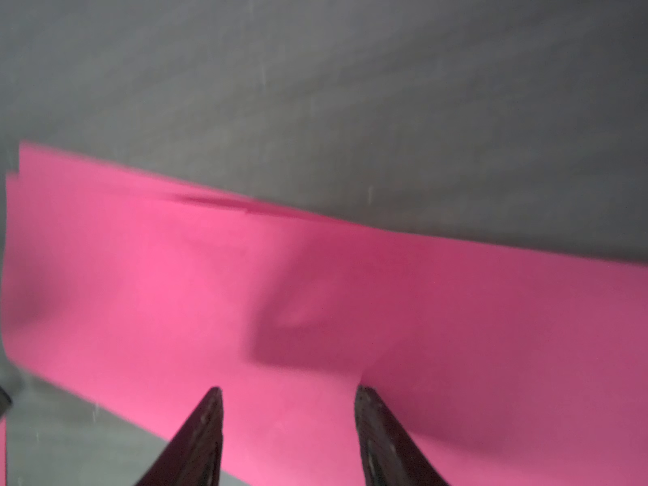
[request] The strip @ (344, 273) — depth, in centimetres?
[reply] about 9.3 centimetres
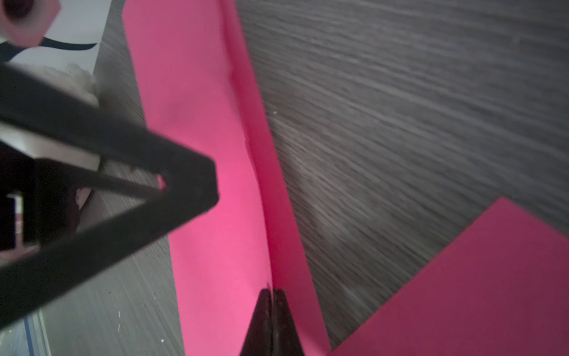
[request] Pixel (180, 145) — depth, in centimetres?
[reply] about 5.1 centimetres
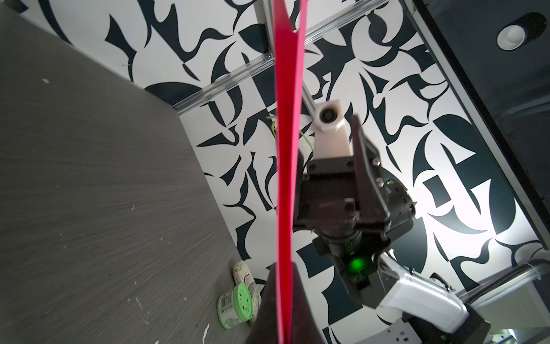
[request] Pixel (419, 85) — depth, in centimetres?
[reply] about 72.0 centimetres
